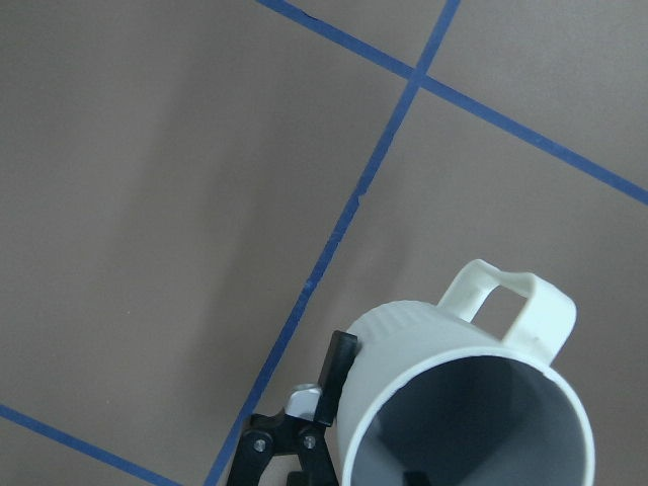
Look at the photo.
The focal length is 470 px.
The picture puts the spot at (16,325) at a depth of 0.39 metres.
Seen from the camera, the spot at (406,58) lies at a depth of 0.37 metres.
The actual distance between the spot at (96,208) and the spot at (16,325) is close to 0.12 metres.
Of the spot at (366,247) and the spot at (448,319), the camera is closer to the spot at (448,319).
